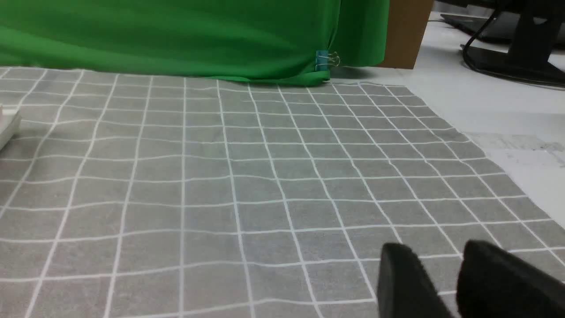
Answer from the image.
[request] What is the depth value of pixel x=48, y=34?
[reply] 584 mm.
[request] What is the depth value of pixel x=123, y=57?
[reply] 604 mm.
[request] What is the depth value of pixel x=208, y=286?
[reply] 283 mm.
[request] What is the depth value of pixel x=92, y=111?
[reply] 475 mm.
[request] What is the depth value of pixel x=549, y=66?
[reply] 828 mm.
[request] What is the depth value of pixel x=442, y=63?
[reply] 828 mm.
